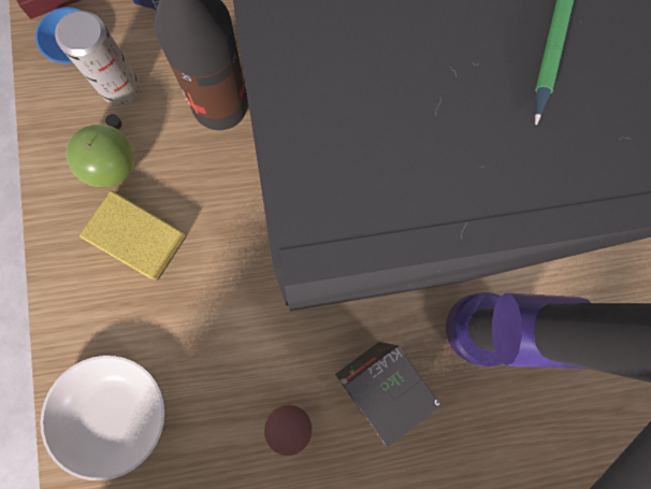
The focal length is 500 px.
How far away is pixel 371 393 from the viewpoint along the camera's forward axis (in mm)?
519

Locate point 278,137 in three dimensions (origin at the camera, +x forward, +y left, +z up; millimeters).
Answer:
(220, 20, 47)

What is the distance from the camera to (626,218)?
0.225 metres

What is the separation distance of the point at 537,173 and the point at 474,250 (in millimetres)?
47

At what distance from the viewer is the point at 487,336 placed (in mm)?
566

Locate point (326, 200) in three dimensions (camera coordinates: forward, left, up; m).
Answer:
(0.217, 0.000, 0.019)

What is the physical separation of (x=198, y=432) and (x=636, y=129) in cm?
56.5

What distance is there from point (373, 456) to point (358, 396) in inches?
6.09

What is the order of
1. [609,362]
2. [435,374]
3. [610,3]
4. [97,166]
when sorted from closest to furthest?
[610,3]
[609,362]
[97,166]
[435,374]

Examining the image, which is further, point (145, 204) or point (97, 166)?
point (145, 204)

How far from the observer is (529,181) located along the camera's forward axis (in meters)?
0.225

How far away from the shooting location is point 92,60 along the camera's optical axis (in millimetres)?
560

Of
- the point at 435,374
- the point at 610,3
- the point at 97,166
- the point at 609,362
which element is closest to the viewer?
the point at 610,3

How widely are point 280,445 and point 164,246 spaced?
0.898ft

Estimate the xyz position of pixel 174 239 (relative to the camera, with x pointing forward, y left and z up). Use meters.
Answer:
(0.624, 0.187, 0.007)

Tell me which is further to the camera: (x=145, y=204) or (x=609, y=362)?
(x=145, y=204)

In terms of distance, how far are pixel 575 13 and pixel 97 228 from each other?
559 millimetres

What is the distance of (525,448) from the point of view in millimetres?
639

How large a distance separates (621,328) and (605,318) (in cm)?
2.3

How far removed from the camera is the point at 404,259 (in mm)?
215

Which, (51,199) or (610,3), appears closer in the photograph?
(610,3)

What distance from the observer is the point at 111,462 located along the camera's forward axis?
591 mm

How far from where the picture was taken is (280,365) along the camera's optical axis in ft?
2.086
